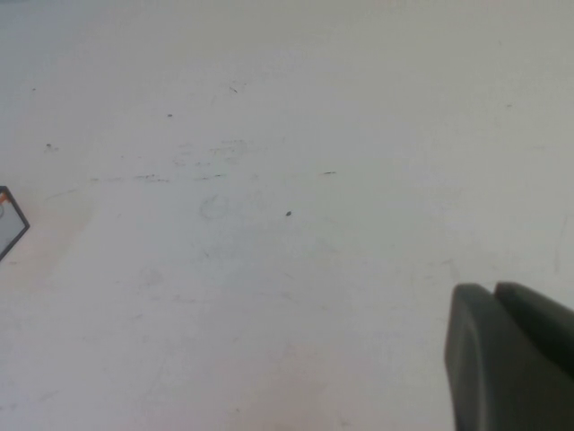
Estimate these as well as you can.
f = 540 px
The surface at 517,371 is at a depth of 3 in.
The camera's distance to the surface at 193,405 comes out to 10 in.
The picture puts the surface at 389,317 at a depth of 11 in.
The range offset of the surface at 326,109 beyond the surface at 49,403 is 6 in.
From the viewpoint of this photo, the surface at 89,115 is 18 in away.
